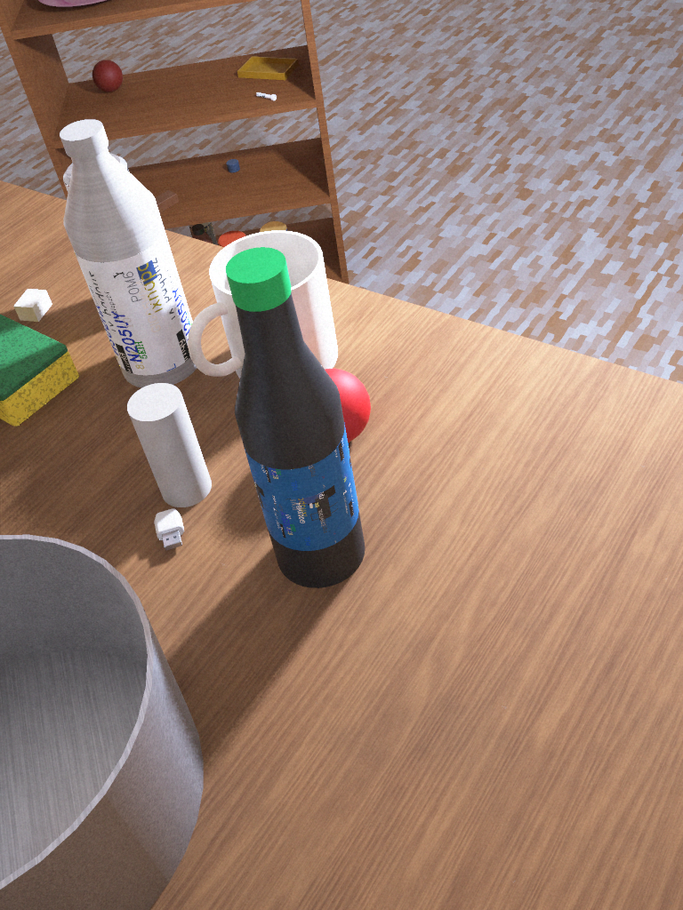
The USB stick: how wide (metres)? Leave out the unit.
0.018

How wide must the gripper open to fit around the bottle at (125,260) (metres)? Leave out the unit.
0.067

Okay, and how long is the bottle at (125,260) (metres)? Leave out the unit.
0.213

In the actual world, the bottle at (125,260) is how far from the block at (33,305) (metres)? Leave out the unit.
0.206

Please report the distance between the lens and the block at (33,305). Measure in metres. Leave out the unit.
0.819

